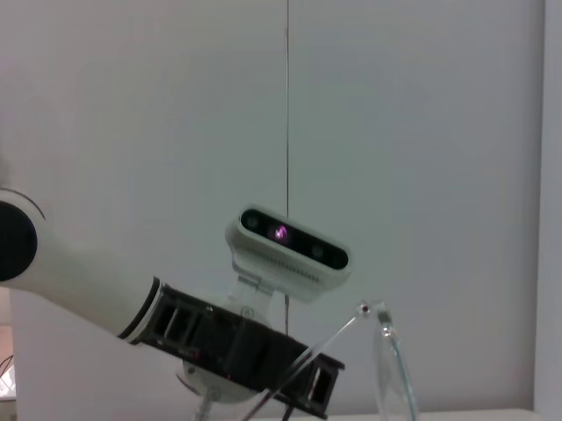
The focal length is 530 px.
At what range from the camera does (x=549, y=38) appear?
27.17 inches

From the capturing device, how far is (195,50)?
2.343 feet

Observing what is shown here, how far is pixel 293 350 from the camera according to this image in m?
0.395

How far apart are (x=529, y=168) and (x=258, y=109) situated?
0.388m

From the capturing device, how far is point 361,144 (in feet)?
2.441

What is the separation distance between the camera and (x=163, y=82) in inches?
28.28

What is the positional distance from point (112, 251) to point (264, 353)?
1.381 ft

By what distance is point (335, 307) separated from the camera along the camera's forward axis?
2.543 feet

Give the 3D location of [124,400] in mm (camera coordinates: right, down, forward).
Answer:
(-233, 270, 767)

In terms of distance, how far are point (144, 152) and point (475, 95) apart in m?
0.463

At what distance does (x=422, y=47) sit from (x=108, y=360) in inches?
24.32

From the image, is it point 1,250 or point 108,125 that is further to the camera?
point 108,125

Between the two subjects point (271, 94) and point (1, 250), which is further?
point (271, 94)

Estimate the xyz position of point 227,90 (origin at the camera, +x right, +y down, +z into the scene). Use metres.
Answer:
(-0.080, -0.165, 0.724)

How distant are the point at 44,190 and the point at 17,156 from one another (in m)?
0.057

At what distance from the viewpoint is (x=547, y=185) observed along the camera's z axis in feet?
2.297

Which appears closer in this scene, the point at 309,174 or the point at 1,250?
the point at 1,250

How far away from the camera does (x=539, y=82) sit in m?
0.734

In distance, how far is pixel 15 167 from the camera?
722 millimetres

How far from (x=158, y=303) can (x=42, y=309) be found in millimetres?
443

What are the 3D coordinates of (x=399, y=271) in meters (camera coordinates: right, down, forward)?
(0.163, 0.087, 0.771)
